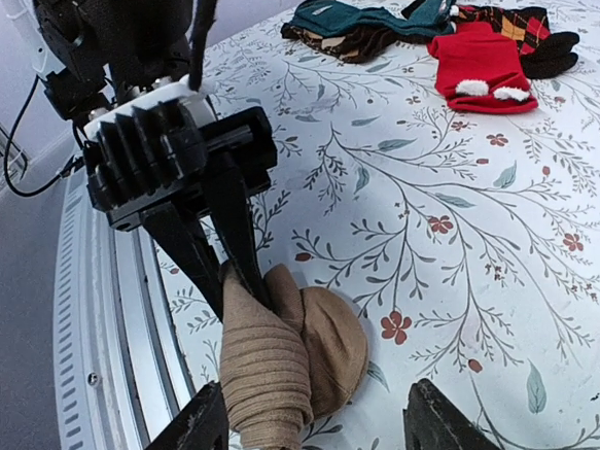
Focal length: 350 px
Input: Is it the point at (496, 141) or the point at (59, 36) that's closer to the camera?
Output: The point at (59, 36).
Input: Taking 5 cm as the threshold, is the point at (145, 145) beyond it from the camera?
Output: Yes.
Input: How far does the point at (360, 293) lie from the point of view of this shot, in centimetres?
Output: 19.9 cm.
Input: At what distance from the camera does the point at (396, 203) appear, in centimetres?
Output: 23.1 cm.
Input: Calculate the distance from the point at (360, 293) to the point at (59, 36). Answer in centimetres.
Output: 25.8 cm.
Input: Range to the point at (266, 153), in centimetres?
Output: 18.6 cm.
